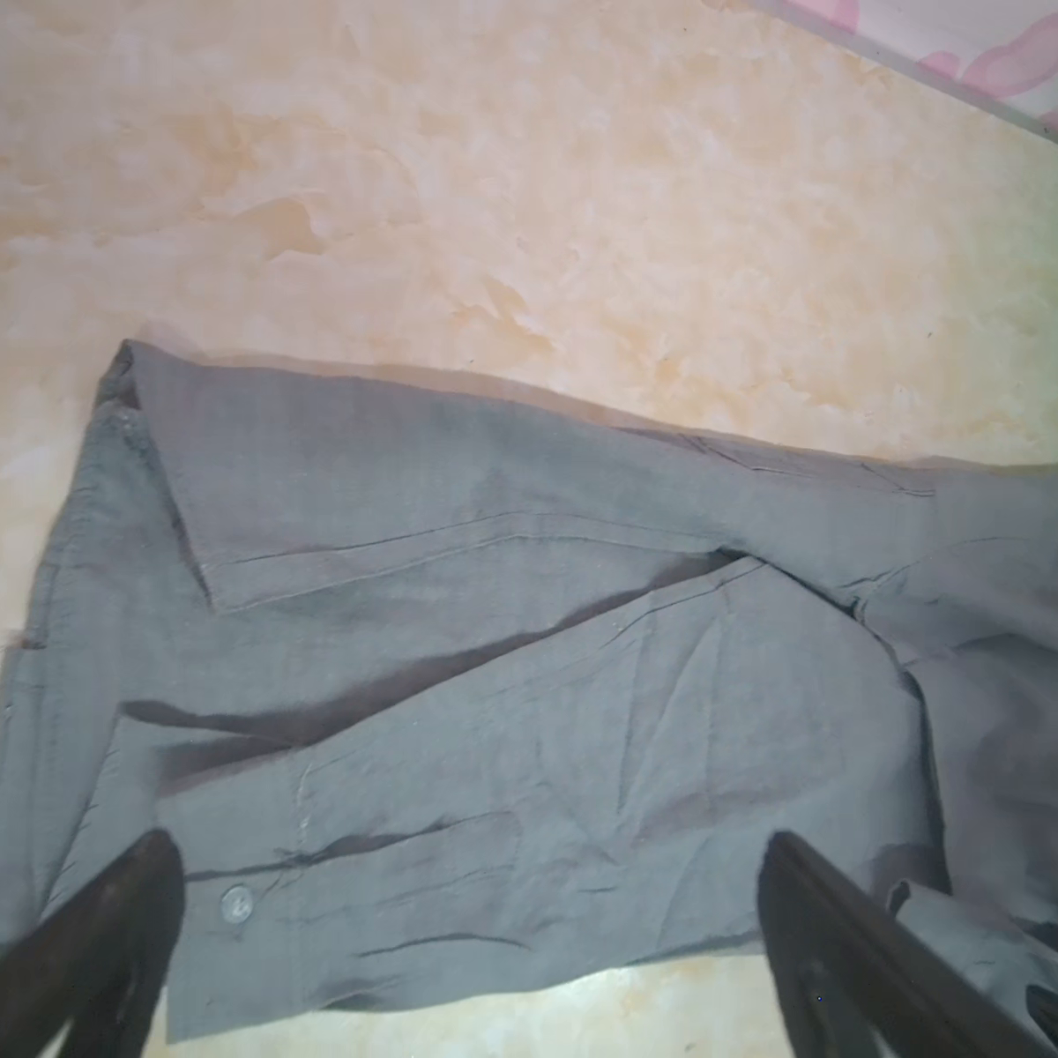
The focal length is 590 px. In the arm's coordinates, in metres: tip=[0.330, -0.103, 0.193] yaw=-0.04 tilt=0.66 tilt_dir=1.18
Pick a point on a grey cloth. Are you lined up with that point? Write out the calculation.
Grey cloth: pixel (472, 659)
Where the gripper would land, going straight down: (353, 710)
Gap right in the picture: about 0.056 m
Gap up in the picture: about 0.020 m
Picture right, in the arm's axes = (cos(yaw), sin(yaw)) = (cos(-0.04), sin(-0.04)) = (0.999, -0.040)
Picture up, in the arm's axes = (-sin(yaw), cos(yaw)) = (0.040, 0.999)
Move = gap right * picture right + gap up * picture up = 0.056 * (0.999, -0.040) + 0.020 * (0.040, 0.999) = (0.057, 0.018) m
New position = tip + move = (0.330, -0.103) + (0.057, 0.018) = (0.387, -0.085) m
Length of the move = sqrt(0.057^2 + 0.018^2) = 0.060 m
Lined up (within 0.02 m)? 0.060 >= 0.02, so no
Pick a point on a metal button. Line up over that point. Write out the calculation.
Metal button: pixel (236, 901)
Where the gripper would land, going straight down: (353, 710)
Gap right in the picture: about -0.045 m
Gap up in the picture: about -0.064 m
Picture right, in the arm's axes = (cos(yaw), sin(yaw)) = (cos(-0.04), sin(-0.04)) = (0.999, -0.040)
Picture up, in the arm's axes = (-sin(yaw), cos(yaw)) = (0.040, 0.999)
Move = gap right * picture right + gap up * picture up = -0.045 * (0.999, -0.040) + (-0.064) * (0.040, 0.999) = (-0.048, -0.062) m
New position = tip + move = (0.330, -0.103) + (-0.048, -0.062) = (0.282, -0.165) m
Length of the move = sqrt((-0.048)^2 + (-0.062)^2) = 0.078 m
Lined up before moving (within 0.02 m)? 0.078 >= 0.02, so no
